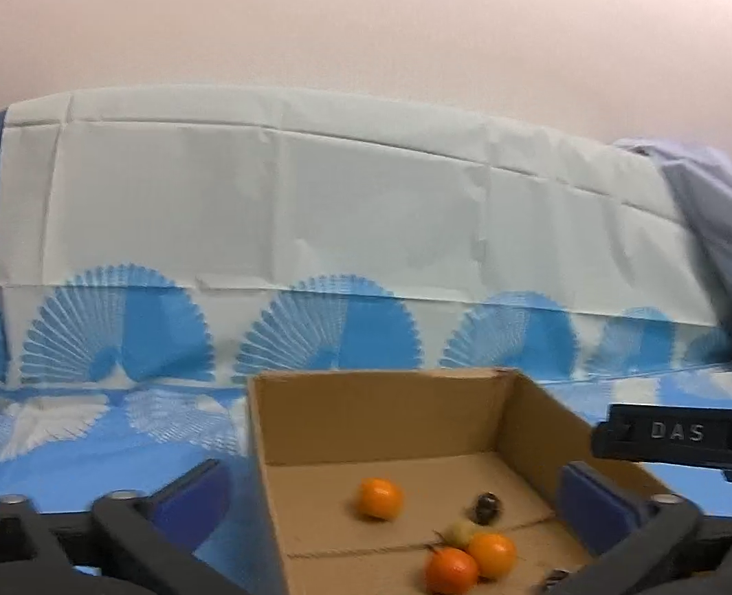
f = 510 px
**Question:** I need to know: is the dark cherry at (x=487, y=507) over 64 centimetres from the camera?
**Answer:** no

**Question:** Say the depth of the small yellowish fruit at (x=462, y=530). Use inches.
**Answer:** 15.4 inches

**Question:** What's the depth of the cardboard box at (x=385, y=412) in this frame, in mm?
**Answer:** 505 millimetres

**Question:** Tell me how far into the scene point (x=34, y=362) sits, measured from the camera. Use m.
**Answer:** 0.570 metres

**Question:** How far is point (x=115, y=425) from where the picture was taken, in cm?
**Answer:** 57.4 centimetres

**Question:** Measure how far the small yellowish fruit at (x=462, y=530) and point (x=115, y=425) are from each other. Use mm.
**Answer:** 440 millimetres

